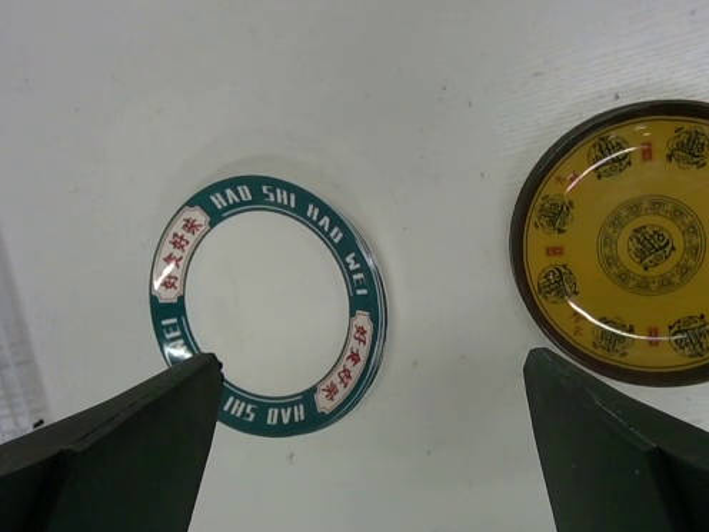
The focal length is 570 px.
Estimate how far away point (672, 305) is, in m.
0.31
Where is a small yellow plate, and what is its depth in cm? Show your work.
Location: (669, 228)
Opposite edges: (646, 104), (692, 382)
Size in pixels = √((692 - 646)² + (382 - 104)²) = 282 px
Physical size ≈ 15.1 cm
Depth = focal length × physical size / size in pixels = 570 × 15.1 / 282 = 30.5 cm
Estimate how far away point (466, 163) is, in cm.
35.1
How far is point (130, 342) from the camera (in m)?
0.46
